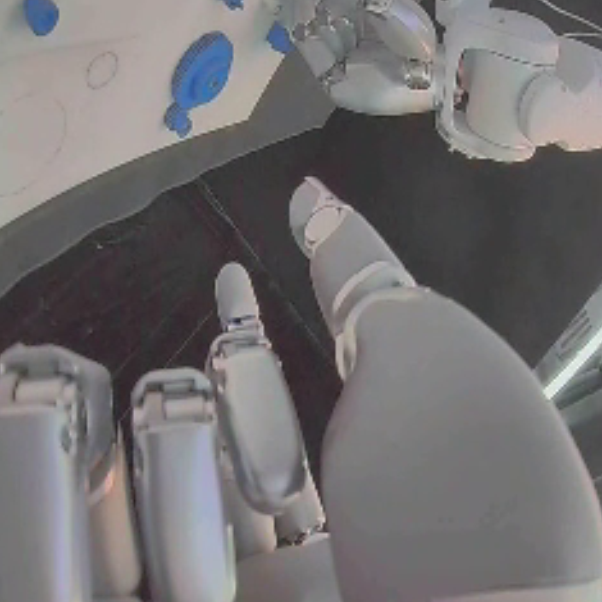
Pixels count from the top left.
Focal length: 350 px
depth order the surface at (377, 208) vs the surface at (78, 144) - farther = surface at (377, 208)
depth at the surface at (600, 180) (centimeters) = 94.3
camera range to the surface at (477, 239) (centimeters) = 102.9
